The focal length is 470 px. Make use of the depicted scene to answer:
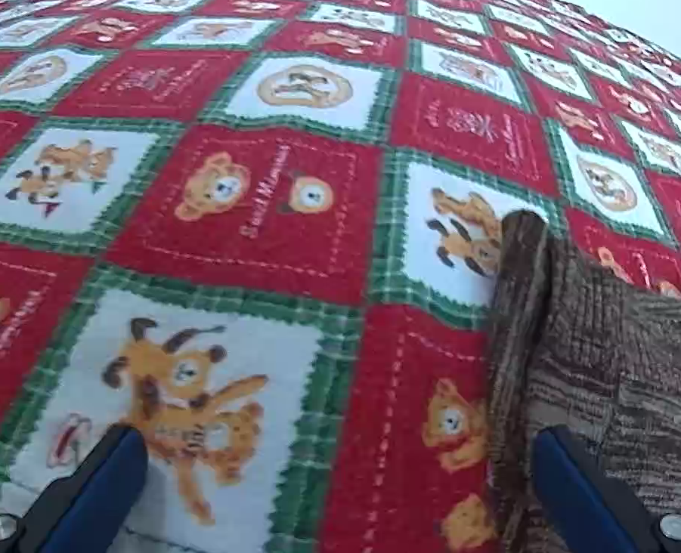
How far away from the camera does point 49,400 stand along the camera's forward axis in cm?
11.1

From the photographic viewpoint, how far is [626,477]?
0.111 metres

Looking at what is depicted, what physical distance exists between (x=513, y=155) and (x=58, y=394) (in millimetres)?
238

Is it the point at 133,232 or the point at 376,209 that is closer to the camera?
the point at 133,232

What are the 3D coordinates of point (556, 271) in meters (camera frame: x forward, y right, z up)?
(0.153, 0.077, 0.002)

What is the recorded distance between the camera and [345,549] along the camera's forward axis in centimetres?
9.7

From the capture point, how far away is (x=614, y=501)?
0.070 metres

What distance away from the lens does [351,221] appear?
0.177 m

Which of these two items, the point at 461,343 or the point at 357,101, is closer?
the point at 461,343

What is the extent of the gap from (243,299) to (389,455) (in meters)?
0.067

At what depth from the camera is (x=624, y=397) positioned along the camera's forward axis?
0.427 feet

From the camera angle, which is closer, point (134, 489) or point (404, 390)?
point (134, 489)

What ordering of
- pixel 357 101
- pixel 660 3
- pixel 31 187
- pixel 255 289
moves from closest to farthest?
1. pixel 255 289
2. pixel 31 187
3. pixel 357 101
4. pixel 660 3

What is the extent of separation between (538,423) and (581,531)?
0.049 meters

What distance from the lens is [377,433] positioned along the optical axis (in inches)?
4.73

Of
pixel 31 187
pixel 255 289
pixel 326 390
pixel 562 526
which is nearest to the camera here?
pixel 562 526

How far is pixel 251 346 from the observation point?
134 mm

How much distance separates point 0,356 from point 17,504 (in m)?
0.050

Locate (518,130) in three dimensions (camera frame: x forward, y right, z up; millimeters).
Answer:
(259, 109, 90)

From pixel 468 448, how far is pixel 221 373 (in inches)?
2.88

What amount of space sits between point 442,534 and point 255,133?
0.606 ft

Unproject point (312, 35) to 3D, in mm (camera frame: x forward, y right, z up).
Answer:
(314, -20, 181)

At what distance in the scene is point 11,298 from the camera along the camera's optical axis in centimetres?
13.2
